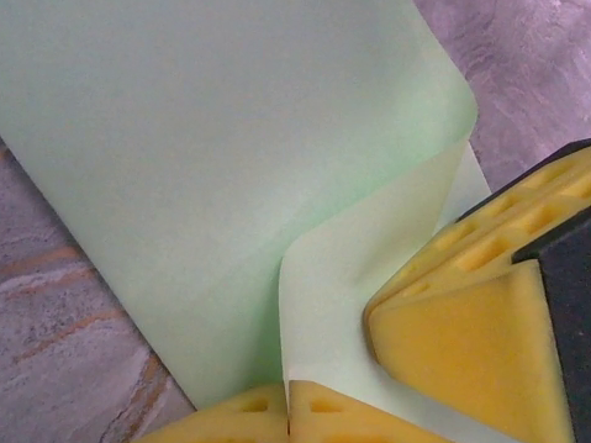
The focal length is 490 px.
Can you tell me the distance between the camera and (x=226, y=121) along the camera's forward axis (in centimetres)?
9.1

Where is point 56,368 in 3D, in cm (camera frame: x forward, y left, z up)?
(7.2, 3.7, -2.2)

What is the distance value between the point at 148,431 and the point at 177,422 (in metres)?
0.010

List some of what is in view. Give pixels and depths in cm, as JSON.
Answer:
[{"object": "paper", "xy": [186, 116], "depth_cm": 8.6}]

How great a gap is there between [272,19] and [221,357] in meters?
0.067

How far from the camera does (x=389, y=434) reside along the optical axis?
0.070 m

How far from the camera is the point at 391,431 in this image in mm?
70

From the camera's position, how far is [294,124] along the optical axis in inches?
3.93

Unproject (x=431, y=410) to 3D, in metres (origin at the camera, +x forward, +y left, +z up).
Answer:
(0.119, -0.033, -0.046)

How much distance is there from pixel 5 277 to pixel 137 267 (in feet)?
0.064

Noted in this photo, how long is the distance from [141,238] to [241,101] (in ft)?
0.107

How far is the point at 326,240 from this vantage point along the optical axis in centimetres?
10.3

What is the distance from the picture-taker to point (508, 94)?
0.148m

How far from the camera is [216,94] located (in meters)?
0.090

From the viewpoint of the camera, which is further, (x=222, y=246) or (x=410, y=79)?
(x=410, y=79)

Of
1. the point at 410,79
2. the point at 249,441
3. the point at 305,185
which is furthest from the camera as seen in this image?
the point at 410,79

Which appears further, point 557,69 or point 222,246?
point 557,69

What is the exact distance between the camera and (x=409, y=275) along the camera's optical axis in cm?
10.7
